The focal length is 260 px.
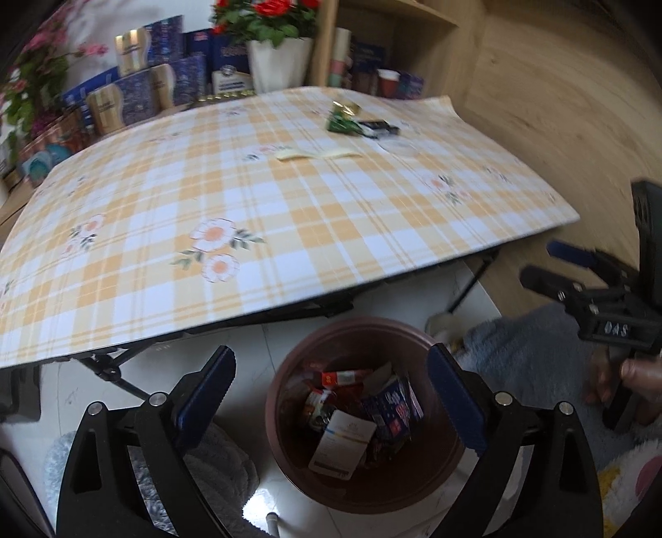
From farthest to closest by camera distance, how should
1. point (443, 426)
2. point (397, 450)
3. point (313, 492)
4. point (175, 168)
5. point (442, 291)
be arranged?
point (442, 291), point (397, 450), point (443, 426), point (175, 168), point (313, 492)

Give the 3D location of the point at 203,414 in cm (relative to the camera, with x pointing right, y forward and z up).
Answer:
(-4.4, 7.2, -4.9)

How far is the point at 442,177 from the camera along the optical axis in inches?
12.29

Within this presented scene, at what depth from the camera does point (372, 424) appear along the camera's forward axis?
0.327 meters

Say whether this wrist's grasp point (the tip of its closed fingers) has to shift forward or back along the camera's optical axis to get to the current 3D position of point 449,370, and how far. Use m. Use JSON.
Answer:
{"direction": "back", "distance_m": 0.047}

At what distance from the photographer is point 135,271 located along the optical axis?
0.165 meters

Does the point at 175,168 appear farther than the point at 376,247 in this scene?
Yes

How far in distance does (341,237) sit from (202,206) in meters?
0.138

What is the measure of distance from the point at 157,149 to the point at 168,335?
336mm

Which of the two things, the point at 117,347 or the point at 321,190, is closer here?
the point at 117,347

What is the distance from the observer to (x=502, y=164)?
1.403ft

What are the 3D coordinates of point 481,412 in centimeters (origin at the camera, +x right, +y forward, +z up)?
(4.7, 5.9, -4.2)

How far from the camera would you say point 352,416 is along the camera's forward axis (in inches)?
13.09

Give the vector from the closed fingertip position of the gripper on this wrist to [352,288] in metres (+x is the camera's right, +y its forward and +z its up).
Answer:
(0.017, 0.052, 0.025)

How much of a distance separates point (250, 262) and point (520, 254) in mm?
842

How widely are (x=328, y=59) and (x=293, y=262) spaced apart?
615 millimetres

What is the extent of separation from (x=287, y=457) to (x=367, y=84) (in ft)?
2.983

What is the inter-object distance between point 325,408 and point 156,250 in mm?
330

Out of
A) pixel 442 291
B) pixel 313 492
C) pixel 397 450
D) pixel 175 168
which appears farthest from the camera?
pixel 442 291

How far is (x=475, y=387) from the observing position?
0.232ft

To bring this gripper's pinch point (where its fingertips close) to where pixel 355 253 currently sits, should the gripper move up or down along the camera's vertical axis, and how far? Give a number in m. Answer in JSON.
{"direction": "up", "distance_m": 0.052}

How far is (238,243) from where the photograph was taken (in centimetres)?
19.4

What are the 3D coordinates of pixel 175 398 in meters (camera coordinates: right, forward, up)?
(-0.051, 0.067, -0.041)

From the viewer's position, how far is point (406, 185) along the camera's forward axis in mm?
280

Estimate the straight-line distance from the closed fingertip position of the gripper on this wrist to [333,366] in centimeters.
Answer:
32.5

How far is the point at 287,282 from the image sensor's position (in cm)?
17.7

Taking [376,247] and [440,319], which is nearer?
[376,247]
